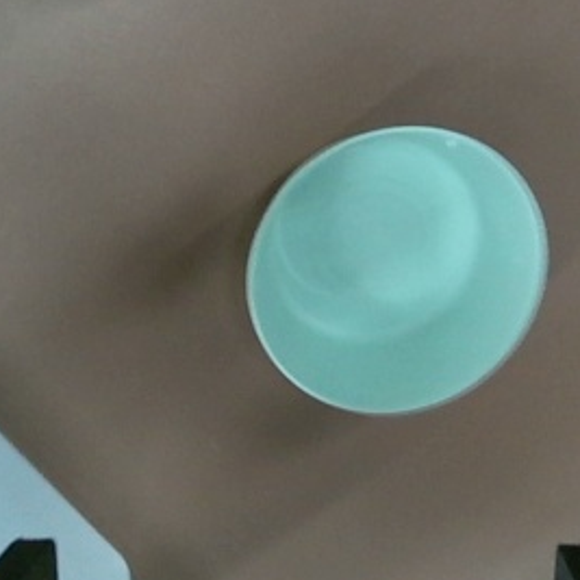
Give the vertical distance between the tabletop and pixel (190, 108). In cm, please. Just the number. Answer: 0.0
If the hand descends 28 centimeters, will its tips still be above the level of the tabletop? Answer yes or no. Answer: no
